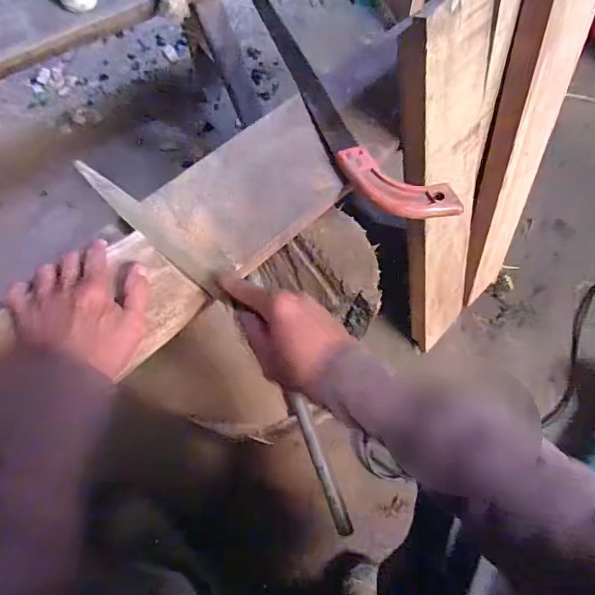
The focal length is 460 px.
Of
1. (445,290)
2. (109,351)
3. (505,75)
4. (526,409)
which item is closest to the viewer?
(109,351)

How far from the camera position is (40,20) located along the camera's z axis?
67.4 cm

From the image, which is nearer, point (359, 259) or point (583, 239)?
point (359, 259)

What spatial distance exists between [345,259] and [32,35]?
598 mm

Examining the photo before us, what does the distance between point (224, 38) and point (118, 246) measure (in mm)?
546

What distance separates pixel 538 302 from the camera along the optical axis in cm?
99.7

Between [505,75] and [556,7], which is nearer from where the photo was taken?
[556,7]

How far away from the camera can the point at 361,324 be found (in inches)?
24.30

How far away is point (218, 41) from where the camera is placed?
808 mm

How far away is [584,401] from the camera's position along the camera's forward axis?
3.004ft

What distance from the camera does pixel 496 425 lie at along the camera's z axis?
0.987 metres

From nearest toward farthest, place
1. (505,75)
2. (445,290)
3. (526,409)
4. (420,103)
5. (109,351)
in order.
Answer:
(109,351) → (420,103) → (505,75) → (445,290) → (526,409)

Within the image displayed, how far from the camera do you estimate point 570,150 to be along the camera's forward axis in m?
1.240

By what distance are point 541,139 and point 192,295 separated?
60.8 centimetres

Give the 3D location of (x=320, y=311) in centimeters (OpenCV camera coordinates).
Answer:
(1.9, 1.1, 40.3)

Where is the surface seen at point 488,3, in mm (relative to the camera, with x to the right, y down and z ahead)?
(210, -324, 496)

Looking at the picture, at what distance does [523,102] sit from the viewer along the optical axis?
1.984 ft

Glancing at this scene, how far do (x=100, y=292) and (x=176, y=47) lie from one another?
1.113 metres

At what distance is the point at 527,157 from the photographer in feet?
2.376

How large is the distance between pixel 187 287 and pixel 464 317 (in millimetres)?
738

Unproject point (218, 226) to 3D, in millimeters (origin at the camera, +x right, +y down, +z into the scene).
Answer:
(-88, -79, 499)

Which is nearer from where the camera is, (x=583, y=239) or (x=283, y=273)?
(x=283, y=273)

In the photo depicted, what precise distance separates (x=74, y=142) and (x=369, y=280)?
91.8 centimetres
